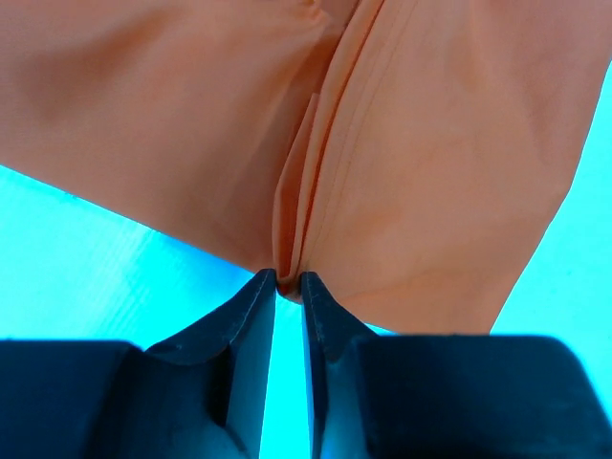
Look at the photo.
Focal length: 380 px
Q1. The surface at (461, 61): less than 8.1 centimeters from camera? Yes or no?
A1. No

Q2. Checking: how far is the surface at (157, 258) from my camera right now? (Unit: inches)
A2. Somewhere near 7.8 inches.

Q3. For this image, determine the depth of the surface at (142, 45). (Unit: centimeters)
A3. Looks like 17.0 centimeters.

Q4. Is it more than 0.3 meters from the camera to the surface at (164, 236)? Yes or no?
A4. No

